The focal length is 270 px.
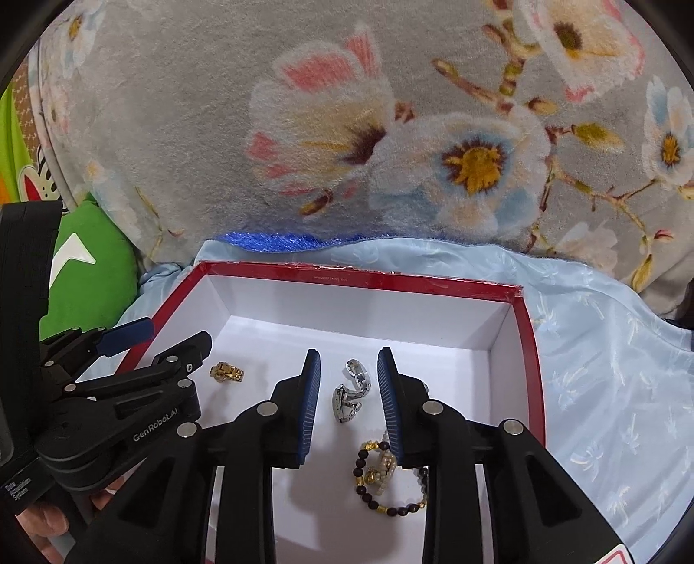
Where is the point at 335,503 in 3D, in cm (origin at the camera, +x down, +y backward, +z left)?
(16.7, -16.4, 1.0)

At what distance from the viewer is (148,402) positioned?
0.274 feet

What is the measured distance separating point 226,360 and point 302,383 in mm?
227

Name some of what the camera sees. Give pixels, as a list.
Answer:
- dark beaded bracelet [390, 490]
- pearl strand [384, 467]

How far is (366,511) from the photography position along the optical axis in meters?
0.157

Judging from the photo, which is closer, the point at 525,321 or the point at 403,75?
the point at 525,321

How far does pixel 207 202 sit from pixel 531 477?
1.404 feet

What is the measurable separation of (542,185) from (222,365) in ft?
1.364

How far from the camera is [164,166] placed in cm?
28.7

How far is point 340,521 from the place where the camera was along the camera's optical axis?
0.152m

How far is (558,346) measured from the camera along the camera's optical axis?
0.216 m

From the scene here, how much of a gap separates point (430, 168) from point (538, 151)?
0.128m

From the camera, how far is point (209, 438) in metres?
0.066

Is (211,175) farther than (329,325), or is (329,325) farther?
(211,175)

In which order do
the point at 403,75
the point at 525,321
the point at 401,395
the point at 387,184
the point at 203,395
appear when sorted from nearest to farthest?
the point at 401,395 → the point at 525,321 → the point at 403,75 → the point at 203,395 → the point at 387,184

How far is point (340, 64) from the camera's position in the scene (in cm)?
18.1

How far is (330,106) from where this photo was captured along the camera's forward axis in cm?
21.9

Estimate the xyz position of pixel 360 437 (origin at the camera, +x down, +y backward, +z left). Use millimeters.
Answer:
(124, -206, -10)
